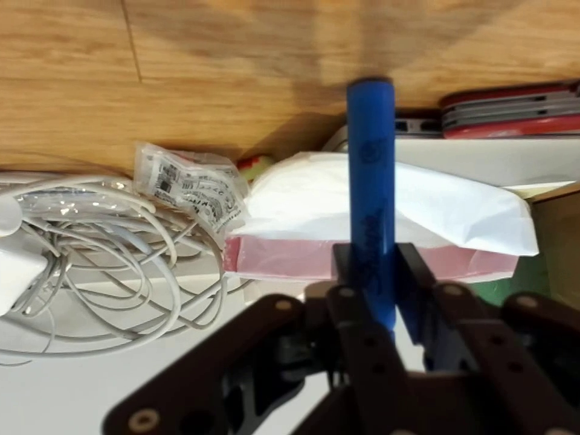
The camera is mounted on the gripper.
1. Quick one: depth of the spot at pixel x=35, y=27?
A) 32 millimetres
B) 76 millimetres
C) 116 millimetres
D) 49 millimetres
C
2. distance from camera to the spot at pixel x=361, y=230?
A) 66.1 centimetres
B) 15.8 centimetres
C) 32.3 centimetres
B
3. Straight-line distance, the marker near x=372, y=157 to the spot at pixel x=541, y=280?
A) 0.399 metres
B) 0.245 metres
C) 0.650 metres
A
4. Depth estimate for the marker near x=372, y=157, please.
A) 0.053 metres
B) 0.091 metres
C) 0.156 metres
C
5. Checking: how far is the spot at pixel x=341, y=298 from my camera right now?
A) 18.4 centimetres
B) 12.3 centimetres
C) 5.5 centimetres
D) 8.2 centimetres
B
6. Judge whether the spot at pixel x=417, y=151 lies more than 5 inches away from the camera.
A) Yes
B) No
A
